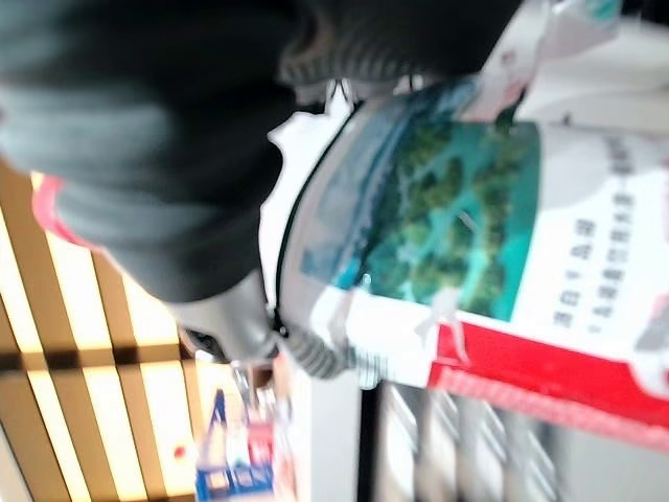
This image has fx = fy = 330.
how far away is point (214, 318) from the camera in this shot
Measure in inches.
3.4

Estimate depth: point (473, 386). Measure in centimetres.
8.0

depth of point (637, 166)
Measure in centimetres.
7.0

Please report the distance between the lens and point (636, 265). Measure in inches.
2.6

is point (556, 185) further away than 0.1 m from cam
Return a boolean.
false

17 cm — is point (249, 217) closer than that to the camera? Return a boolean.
true

